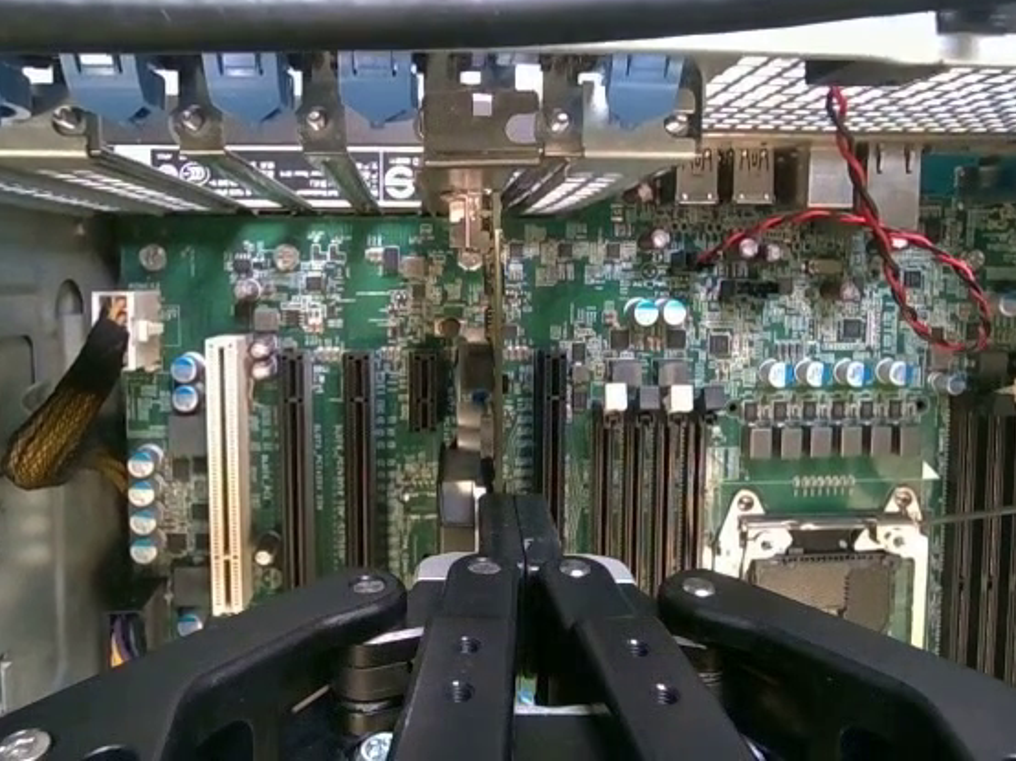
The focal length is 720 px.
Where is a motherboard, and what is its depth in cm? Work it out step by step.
Location: (738, 413)
Edges: (127, 401), (969, 401)
Span in pixels = 969 - 127 = 842 px
Real span: about 27.8 cm
Distance = focal length * real span / span in pixels = 720 * 27.8 / 842 = 23.8 cm
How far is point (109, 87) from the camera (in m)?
0.105
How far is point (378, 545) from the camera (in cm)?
23.6
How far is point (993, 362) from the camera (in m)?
0.241
